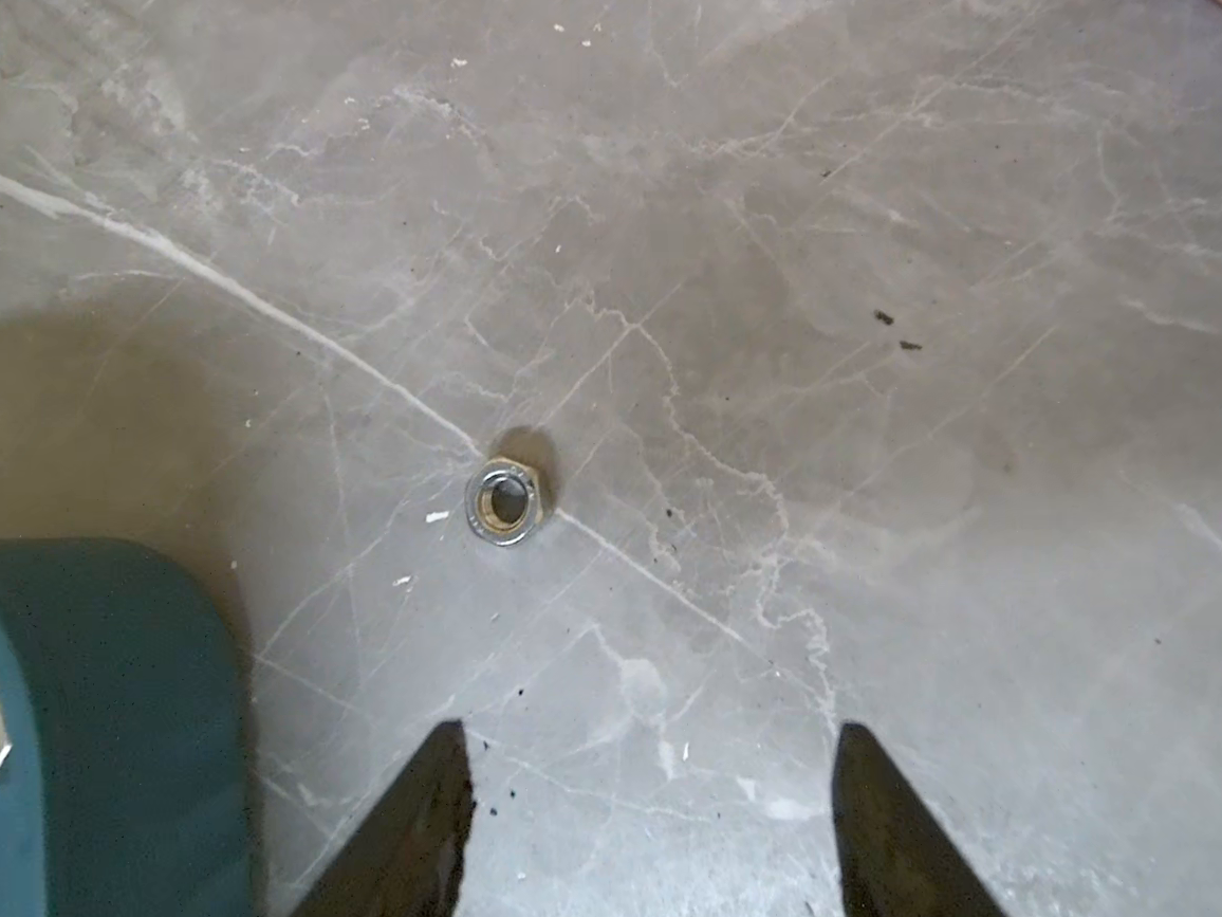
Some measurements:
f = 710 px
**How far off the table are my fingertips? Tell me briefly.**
I'd estimate 7.9 cm.

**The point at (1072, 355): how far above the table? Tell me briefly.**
It's 0.0 cm up.

